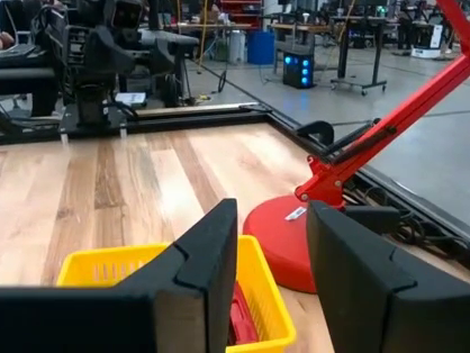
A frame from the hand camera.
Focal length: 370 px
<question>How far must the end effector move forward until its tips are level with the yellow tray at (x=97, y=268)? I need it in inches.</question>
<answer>About 5.7 in.</answer>
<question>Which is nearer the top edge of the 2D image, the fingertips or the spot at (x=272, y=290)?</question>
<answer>The fingertips.</answer>
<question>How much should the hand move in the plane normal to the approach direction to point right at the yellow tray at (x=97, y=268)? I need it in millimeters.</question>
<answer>125 mm to the left, 133 mm down.</answer>
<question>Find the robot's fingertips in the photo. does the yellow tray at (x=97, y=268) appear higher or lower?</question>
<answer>Lower.</answer>
